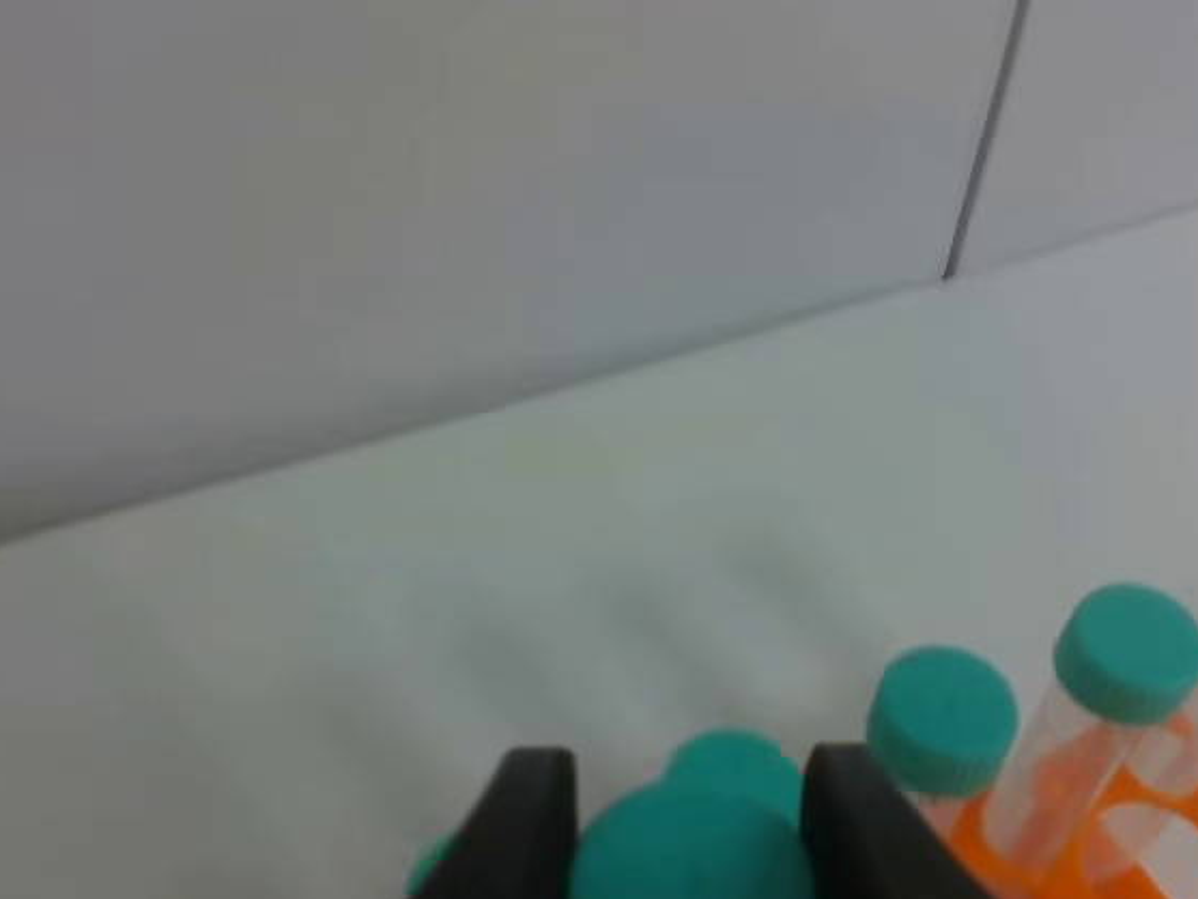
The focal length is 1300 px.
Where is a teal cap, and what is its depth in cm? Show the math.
Location: (940, 719)
Opposite edges: (920, 789), (965, 653)
Size in pixels = √((965 - 920)² + (789 - 653)²) = 143 px
Actual size ≈ 2.2 cm
Distance from the camera = focal length · actual size / size in pixels = 1300 · 2.2 / 143 = 20.0 cm
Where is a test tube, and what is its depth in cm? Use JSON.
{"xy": [1128, 650], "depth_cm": 20.1}
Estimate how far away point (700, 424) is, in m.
0.42
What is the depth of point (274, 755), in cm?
32.3
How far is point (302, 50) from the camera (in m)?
0.31
